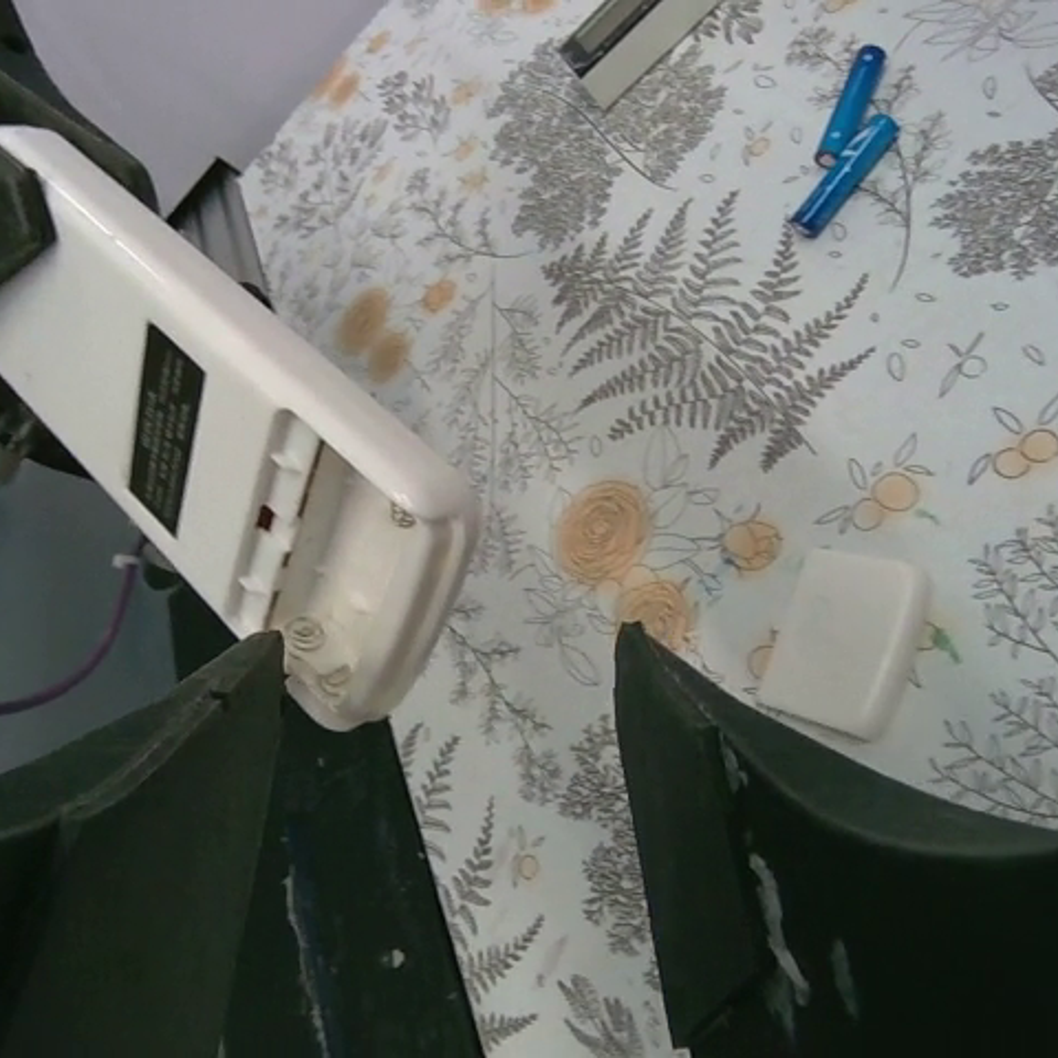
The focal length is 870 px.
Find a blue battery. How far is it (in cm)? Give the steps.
Pixel: (869, 144)
Edge pixels: (799, 232), (890, 119)
Size in the image = √((890 − 799)² + (232 − 119)²) = 145 px
Real size ≈ 4.5 cm
Distance = focal length × real size / size in the image = 870 × 4.5 / 145 = 27.0 cm
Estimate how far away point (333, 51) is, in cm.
62.0
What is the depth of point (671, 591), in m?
0.283
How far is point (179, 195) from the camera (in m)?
0.674
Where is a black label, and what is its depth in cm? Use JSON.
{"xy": [170, 391], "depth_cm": 14.6}
